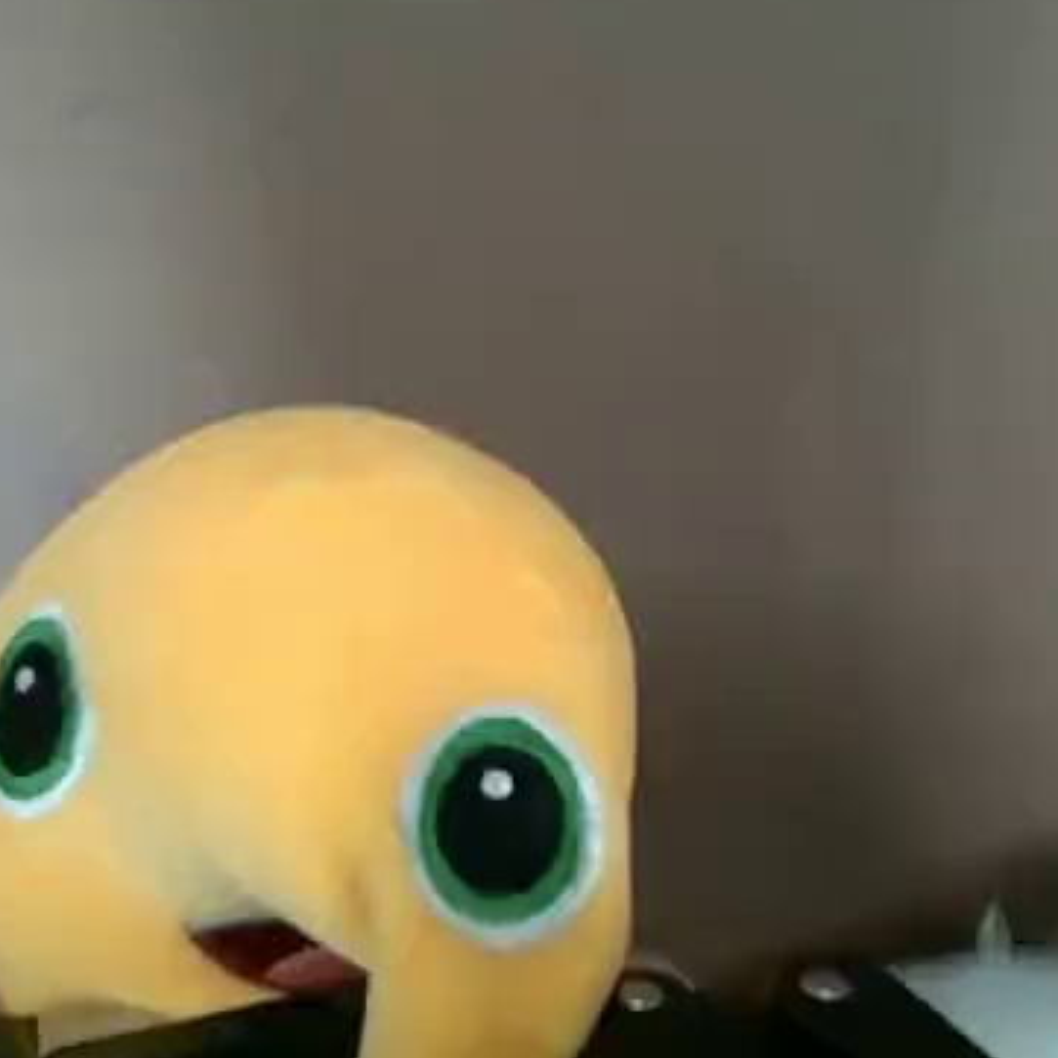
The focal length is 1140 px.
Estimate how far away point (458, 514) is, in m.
0.11
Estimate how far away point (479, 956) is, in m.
0.09
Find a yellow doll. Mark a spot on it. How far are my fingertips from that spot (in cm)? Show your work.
Where the fingertips would meet: pixel (475, 904), depth ≈ 15.6 cm
Yellow doll: pixel (306, 681), depth ≈ 10.1 cm
Forward = object depth − fingertip depth = 10.1 − 15.6 = -5.5 cm
Right of the fingertips ≈ -1.2 cm
Down from the fingertips ≈ -3.8 cm
Straight-line distance = √(forward² + right² + down²) = √((-5.5)² + (-1.2)² + (-3.8)²) = 6.8 cm
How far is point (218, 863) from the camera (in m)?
0.10
